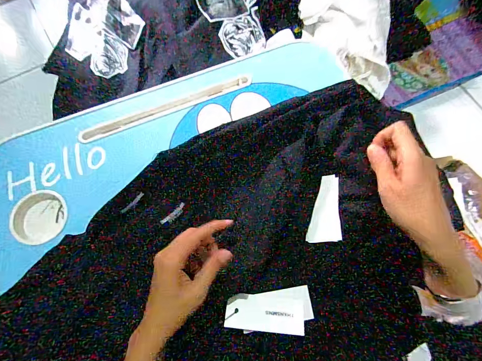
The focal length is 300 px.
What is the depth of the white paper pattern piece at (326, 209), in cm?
39.1
